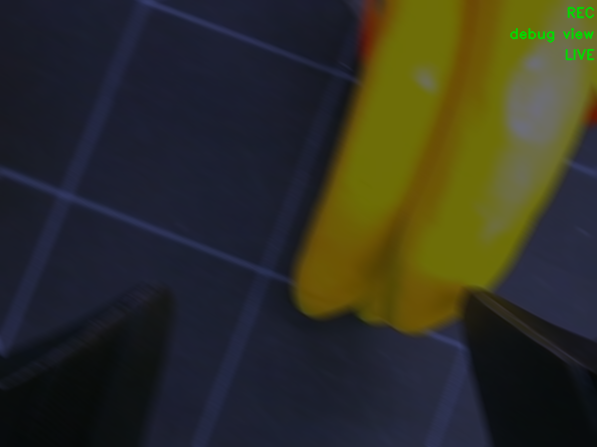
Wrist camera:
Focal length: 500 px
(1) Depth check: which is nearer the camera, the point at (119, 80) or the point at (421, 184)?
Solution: point at (421, 184)
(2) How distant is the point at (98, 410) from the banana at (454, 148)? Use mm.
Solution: 112
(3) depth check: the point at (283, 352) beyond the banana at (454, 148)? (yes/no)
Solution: yes
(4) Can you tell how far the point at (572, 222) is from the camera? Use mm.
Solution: 250
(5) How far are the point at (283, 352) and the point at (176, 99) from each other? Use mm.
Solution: 139
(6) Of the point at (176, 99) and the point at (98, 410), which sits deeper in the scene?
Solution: point at (176, 99)
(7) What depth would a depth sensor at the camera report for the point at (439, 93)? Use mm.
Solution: 150
